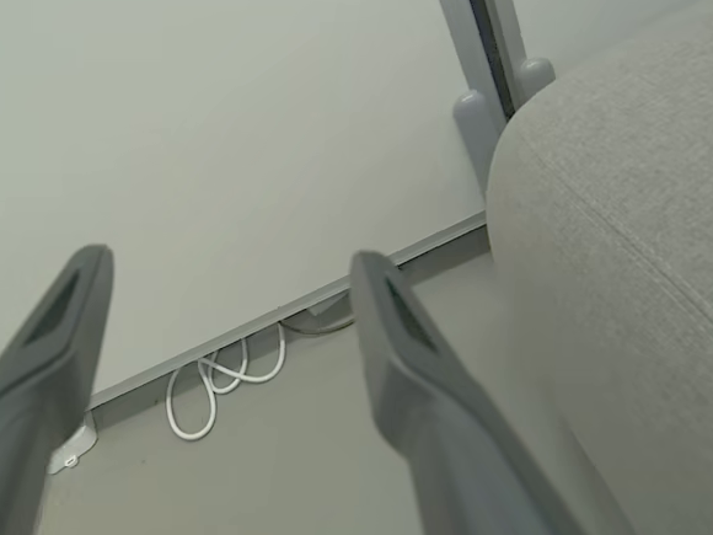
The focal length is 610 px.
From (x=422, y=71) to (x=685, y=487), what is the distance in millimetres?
508

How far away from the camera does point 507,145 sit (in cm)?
46.3

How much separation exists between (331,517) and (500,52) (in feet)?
1.776

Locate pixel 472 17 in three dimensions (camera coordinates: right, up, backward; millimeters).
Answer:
(124, 272, -672)

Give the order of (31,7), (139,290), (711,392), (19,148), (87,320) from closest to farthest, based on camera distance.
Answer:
1. (87,320)
2. (711,392)
3. (31,7)
4. (19,148)
5. (139,290)

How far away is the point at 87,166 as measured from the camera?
0.634m

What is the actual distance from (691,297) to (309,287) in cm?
55.9

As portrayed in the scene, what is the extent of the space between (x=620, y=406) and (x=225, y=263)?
1.681 ft

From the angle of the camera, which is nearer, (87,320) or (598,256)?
(87,320)

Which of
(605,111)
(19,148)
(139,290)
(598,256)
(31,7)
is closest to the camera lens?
(598,256)

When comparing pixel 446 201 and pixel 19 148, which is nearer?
pixel 19 148

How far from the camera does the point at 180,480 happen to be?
29.47 inches

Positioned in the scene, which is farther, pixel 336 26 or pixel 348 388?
pixel 348 388

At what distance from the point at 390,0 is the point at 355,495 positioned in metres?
0.523

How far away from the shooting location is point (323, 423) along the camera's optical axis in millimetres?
746

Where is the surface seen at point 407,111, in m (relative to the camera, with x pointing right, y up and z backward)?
(0.057, 0.180, -0.707)

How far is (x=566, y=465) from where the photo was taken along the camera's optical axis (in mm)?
610

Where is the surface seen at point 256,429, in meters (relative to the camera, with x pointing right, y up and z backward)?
(-0.129, -0.209, -0.773)

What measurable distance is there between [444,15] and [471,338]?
1.230 ft

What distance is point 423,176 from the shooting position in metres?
0.760

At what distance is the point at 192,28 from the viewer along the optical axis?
1.933ft

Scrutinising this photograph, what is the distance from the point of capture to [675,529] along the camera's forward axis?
327mm

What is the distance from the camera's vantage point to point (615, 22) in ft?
2.353
